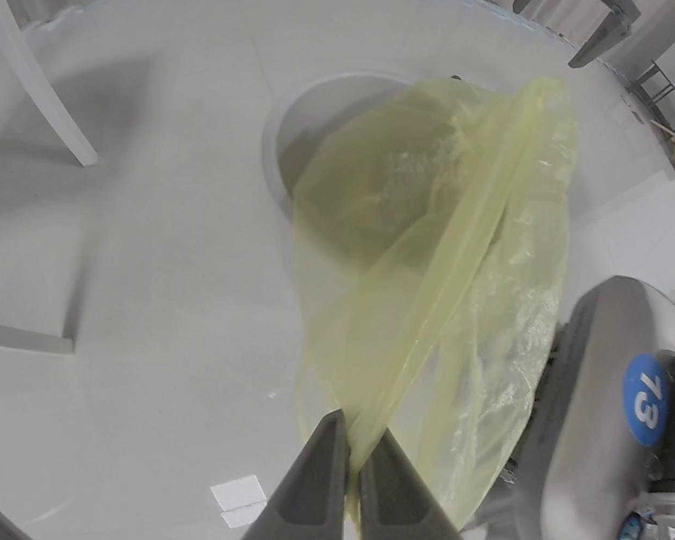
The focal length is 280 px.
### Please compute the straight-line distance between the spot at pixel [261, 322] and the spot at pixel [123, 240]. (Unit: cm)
about 25.7 cm

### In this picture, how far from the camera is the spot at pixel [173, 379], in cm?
about 32.8 cm

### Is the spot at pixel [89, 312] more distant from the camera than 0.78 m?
no

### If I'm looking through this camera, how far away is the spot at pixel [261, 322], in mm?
about 375 mm

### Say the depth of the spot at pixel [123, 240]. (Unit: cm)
about 37.2 cm

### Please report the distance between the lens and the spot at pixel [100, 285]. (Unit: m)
about 0.344 m

